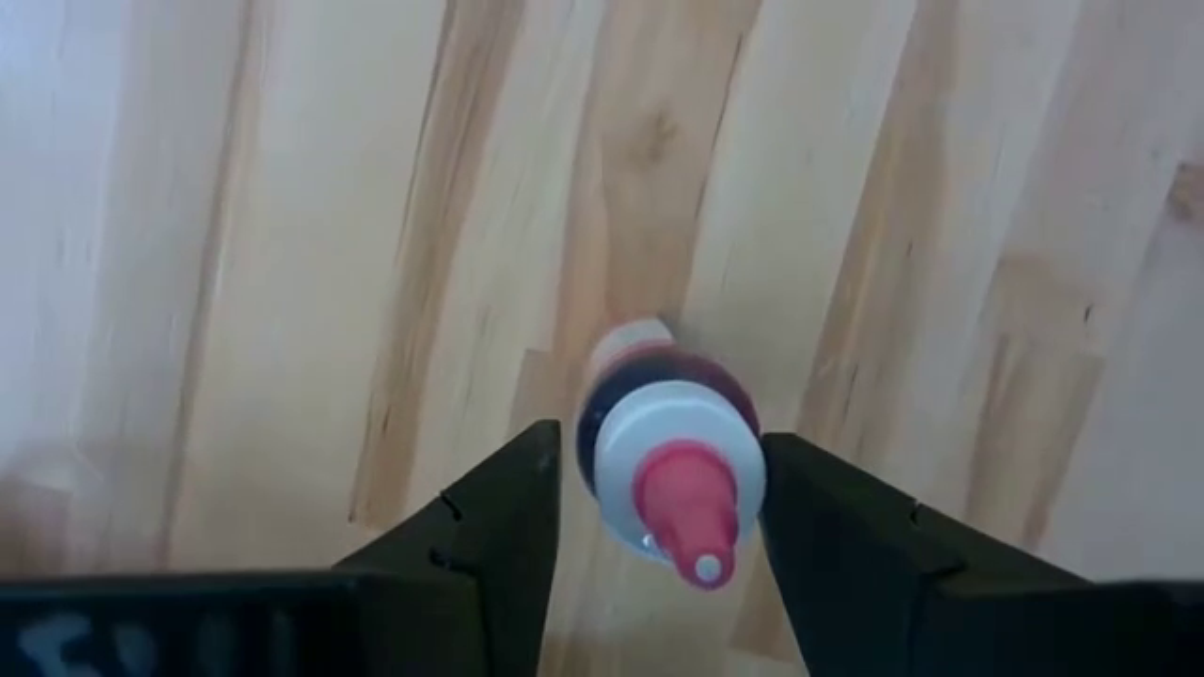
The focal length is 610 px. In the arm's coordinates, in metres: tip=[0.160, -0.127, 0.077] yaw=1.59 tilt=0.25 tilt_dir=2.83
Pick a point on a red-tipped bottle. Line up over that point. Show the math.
Red-tipped bottle: pixel (676, 457)
Where the gripper would land: (663, 450)
Gap right in the image: about -0.002 m
Gap up in the image: about 0.005 m
Image right, in the arm's axes = (cos(yaw), sin(yaw)) = (cos(1.59), sin(1.59)) = (-0.019, 1.000)
Image up, in the arm's axes = (-sin(yaw), cos(yaw)) = (-1.000, -0.019)
Move = gap right * image right + gap up * image up = -0.002 * (-0.019, 1.000) + 0.005 * (-1.000, -0.019) = (-0.005, -0.002) m
Goal = tip + move = (0.160, -0.127) + (-0.005, -0.002) = (0.155, -0.129) m
Distance to move = sqrt((-0.005)^2 + (-0.002)^2) = 0.005 m
Lined up to begin with (within 0.02 m)? 0.005 < 0.02, so yes
